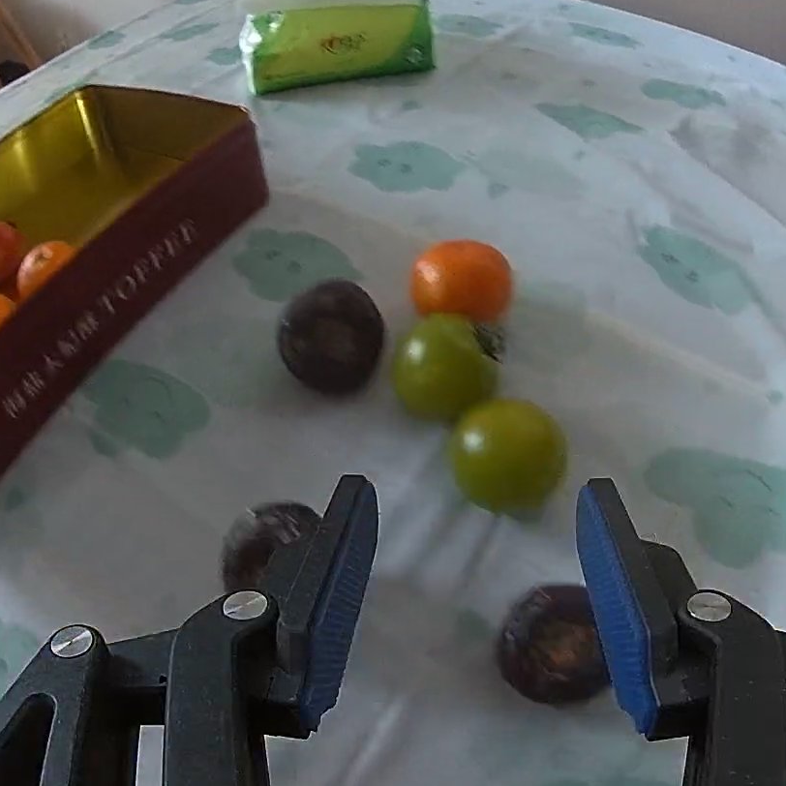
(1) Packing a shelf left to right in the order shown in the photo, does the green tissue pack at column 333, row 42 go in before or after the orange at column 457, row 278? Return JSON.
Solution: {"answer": "before"}
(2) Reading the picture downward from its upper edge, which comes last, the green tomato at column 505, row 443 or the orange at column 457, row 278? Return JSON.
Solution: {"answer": "the green tomato"}
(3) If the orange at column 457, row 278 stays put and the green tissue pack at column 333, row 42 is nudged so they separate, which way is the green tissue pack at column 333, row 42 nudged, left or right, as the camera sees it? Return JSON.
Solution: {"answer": "left"}
